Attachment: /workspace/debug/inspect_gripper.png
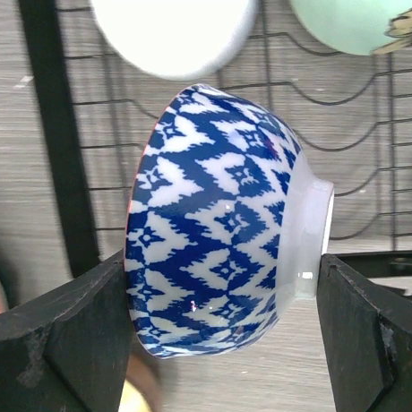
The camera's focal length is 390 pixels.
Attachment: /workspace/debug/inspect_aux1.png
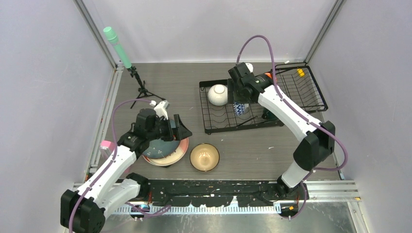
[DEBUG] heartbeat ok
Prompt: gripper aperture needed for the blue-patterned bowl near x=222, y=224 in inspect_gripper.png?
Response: 2.7 inches

